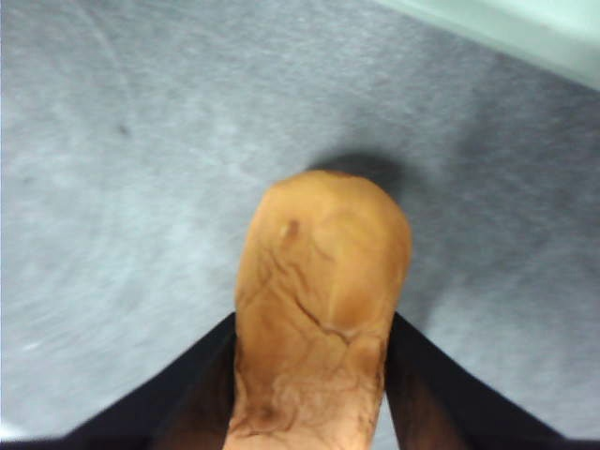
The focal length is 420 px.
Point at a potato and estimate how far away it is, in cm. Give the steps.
Location: (322, 309)
Edges: (235, 305), (391, 325)
Size in the image = sqrt((391 - 235)^2 + (325 - 305)^2) = 157 px
True size ≈ 3.9 cm
Depth = focal length * true size / size in the image = 420 * 3.9 / 157 = 10.4 cm
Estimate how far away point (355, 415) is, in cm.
10.1
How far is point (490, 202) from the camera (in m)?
0.14
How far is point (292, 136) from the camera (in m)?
0.14
